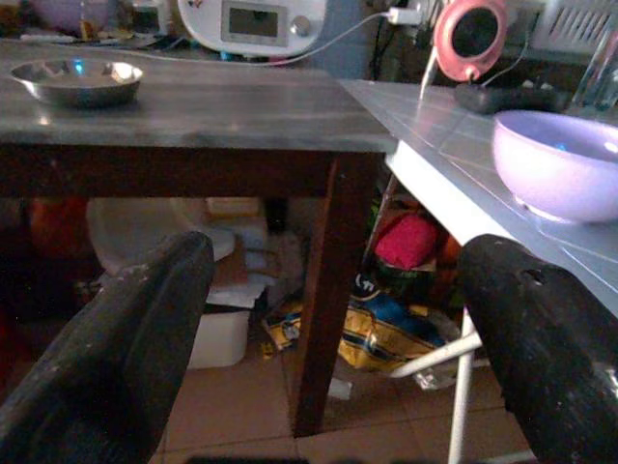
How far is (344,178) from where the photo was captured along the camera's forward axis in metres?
0.497

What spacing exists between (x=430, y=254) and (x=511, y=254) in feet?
3.111

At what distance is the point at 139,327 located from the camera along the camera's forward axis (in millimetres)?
62

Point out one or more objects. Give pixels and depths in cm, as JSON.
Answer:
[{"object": "wooden desk", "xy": [333, 290], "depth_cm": 61.6}]

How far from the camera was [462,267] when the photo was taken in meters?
0.101

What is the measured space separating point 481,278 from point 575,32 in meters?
0.932

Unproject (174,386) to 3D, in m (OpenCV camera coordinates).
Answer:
(-0.027, 0.030, 0.076)

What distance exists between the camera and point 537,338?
0.226ft

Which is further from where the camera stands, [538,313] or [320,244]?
[320,244]

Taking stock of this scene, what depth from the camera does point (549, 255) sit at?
0.285 m

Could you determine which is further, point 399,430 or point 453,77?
point 399,430

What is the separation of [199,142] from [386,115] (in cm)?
27.4

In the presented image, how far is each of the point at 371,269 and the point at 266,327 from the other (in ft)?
1.005

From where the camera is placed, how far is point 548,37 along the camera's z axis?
78.2cm

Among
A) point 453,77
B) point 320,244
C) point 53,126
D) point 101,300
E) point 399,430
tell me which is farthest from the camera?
point 399,430

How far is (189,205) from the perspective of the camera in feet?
3.332

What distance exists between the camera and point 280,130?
446 millimetres

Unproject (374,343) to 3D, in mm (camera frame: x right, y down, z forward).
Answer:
(134, 251, 875)
